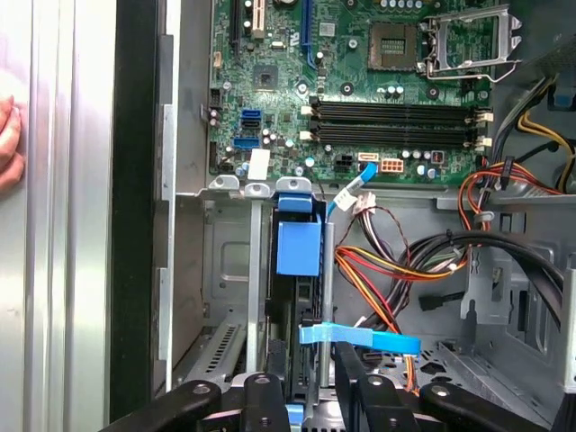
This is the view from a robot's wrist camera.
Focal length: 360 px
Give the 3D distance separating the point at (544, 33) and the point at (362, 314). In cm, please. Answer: 26.2 centimeters.
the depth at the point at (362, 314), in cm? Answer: 33.1 centimeters.
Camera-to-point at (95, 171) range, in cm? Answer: 33.5 centimeters.
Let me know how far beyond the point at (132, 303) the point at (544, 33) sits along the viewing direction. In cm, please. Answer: 9.3 centimeters.
